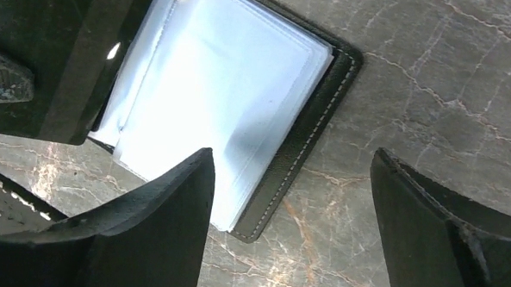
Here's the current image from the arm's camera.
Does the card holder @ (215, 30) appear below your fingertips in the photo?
no
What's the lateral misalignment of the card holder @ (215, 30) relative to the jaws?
1.2 inches to the left
